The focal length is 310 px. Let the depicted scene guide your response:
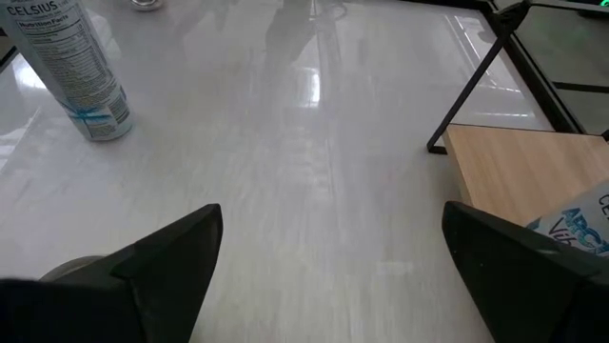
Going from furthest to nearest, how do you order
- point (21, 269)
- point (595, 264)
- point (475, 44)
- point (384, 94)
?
point (475, 44) → point (384, 94) → point (21, 269) → point (595, 264)

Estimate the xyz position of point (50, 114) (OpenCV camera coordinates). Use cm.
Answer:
(-28.9, -6.5, 34.7)

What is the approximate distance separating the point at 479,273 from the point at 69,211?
1.099 feet

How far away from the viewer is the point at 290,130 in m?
0.377

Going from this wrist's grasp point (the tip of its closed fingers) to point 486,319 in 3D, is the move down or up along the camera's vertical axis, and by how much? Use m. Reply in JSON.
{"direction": "down", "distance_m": 0.023}

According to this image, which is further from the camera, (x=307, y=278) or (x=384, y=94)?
(x=384, y=94)

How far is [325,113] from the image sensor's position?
1.311ft

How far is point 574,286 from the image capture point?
61mm

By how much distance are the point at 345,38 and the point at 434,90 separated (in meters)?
0.167

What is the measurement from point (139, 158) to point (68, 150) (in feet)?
0.245

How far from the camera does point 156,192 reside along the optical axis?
1.012 ft

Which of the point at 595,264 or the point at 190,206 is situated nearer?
the point at 595,264

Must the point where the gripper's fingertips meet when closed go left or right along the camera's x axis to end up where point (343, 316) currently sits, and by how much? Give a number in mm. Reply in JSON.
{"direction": "right", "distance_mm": 23}

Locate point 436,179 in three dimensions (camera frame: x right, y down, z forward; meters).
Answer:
(0.153, 0.009, 0.360)

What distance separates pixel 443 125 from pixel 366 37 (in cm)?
24.4

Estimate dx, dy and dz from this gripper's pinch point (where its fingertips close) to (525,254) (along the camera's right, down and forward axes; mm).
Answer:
(42, 1, -37)

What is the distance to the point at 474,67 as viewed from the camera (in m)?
0.504

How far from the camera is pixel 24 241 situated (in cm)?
26.7

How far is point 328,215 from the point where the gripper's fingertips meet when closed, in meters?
0.210

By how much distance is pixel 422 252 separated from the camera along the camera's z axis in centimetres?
30.6

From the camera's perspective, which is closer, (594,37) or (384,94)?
(384,94)

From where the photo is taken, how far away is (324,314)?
0.860ft

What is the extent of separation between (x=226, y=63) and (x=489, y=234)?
42.1 centimetres

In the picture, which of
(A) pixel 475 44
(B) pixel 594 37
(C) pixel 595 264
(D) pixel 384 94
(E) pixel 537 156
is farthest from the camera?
(B) pixel 594 37

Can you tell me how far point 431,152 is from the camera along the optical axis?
1.256 ft

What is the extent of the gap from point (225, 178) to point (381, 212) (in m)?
0.169

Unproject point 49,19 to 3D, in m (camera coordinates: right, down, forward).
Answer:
(-0.186, -0.111, 0.222)
